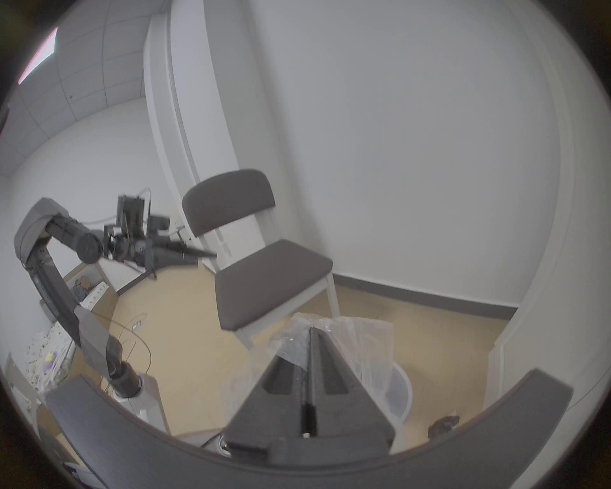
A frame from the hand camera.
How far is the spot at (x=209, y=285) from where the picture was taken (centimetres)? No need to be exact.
Depth: 147 cm.

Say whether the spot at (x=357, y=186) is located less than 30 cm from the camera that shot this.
nope

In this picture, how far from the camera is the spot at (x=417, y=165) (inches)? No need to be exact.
19 in from the camera.

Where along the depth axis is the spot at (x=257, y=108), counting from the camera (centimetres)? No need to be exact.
The camera is 67 cm from the spot at (x=257, y=108).

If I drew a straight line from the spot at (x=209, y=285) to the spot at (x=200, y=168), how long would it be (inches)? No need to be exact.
43 in

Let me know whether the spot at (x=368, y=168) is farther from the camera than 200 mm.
yep

